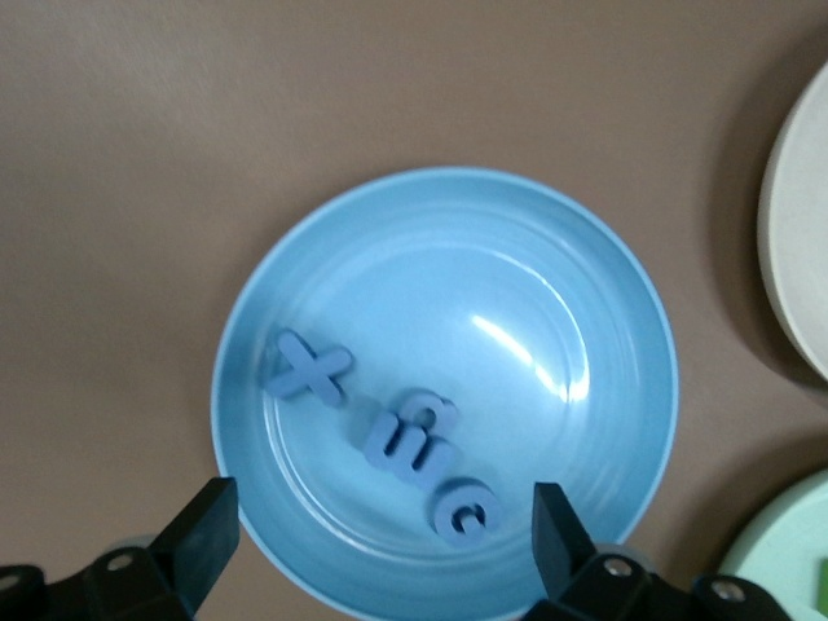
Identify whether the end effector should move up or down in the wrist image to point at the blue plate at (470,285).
up

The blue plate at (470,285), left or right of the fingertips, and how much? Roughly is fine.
33 millimetres right

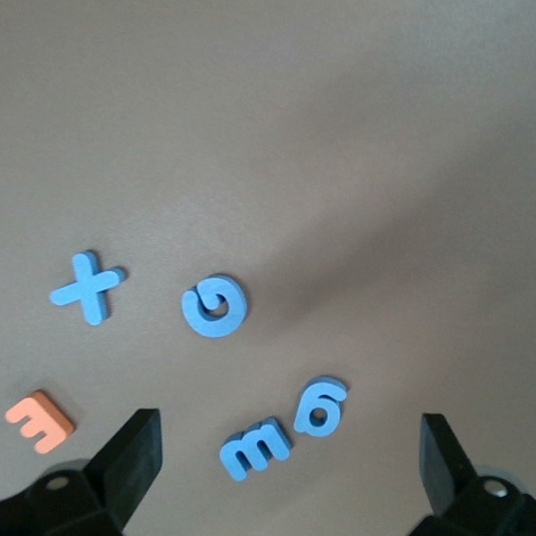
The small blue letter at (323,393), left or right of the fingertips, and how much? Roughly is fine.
13 millimetres right

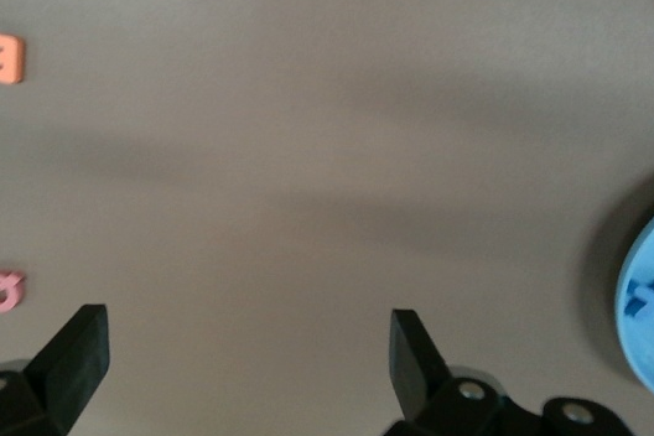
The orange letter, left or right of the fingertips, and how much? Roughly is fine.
176 millimetres left

